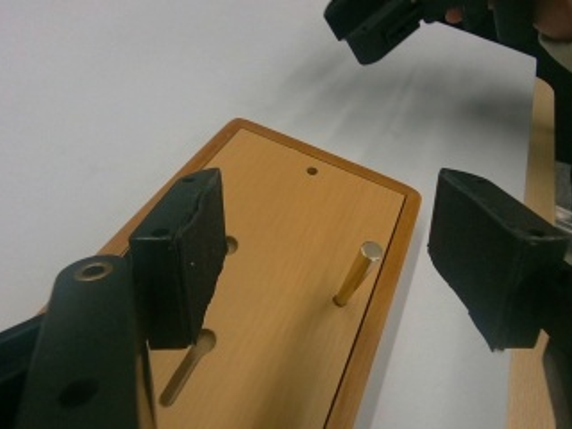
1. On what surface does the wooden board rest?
On a white tabletop
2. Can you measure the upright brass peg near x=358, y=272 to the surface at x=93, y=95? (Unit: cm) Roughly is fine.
Around 22 centimeters.
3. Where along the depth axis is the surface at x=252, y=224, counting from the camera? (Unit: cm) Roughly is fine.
Around 19 centimeters.
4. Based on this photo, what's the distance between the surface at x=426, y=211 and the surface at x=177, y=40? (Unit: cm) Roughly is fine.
Around 25 centimeters.
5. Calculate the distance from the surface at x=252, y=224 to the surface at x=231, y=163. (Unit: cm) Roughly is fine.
Around 4 centimeters.
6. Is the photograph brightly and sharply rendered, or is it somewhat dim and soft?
The photograph is somewhat dim and soft, with slightly blurred detail.
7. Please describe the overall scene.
A wooden board with a darker border lies on a white table, with a metallic peg standing in one of its holes and other recesses cut into its surface. Two black gripper fingers reach in from either side of the view. Another dark device is partly visible at the upper right.
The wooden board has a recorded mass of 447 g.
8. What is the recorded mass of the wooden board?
The recorded mass of the wooden board is 447 g.
